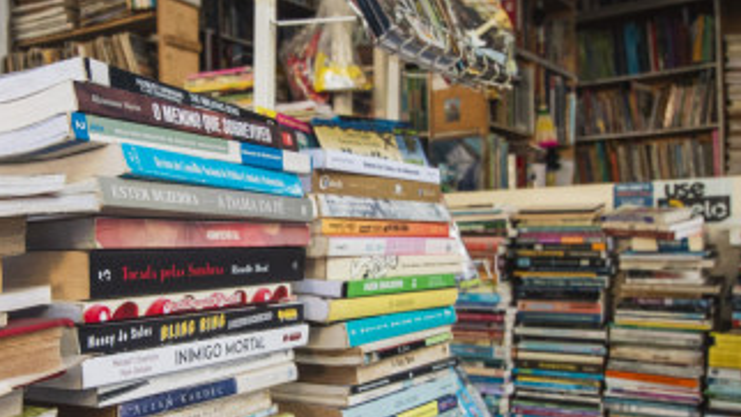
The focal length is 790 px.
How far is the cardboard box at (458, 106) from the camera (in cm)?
334.2
